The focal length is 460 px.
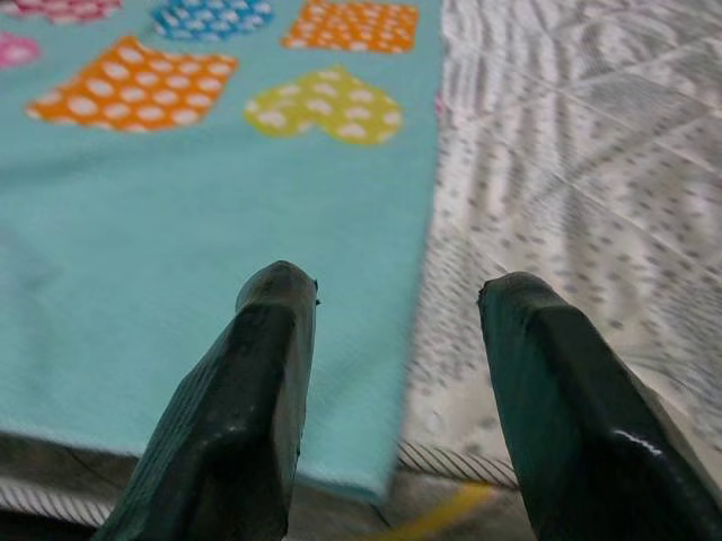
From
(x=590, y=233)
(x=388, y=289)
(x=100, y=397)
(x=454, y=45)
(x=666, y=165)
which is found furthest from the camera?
(x=454, y=45)

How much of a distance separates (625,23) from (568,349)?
59.8cm

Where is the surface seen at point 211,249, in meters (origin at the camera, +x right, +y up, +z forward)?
(-0.084, 0.009, 0.254)

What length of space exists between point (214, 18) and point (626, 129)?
1.370ft

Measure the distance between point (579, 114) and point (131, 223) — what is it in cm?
35.2

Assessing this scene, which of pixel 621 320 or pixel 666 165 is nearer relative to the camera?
pixel 621 320

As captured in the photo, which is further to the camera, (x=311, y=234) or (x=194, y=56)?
(x=194, y=56)

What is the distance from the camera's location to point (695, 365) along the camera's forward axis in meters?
0.228

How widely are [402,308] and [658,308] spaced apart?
0.143 m

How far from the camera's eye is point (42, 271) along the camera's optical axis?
0.239 m

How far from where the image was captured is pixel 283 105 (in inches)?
14.43

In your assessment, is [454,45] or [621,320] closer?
[621,320]

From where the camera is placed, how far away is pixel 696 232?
0.292 meters

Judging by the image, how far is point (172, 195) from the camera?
0.284 m

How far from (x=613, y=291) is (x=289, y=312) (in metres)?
0.239

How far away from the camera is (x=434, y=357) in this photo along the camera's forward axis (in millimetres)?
229

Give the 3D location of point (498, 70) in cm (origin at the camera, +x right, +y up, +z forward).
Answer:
(12.8, 18.4, 43.0)

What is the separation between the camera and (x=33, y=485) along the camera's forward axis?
232mm

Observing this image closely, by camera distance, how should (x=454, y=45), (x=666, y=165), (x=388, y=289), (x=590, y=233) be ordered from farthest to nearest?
(x=454, y=45), (x=666, y=165), (x=590, y=233), (x=388, y=289)

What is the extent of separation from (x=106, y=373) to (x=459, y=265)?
0.624 ft

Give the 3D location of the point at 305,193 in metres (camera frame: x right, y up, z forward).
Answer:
(-0.037, 0.047, 0.294)

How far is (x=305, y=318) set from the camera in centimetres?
8.5

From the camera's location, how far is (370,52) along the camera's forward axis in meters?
0.436
